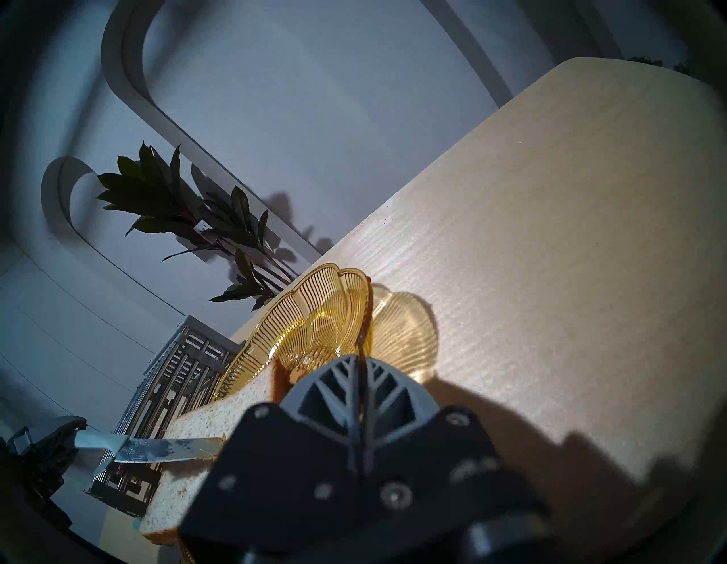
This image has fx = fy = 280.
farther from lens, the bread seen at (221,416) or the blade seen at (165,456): the bread
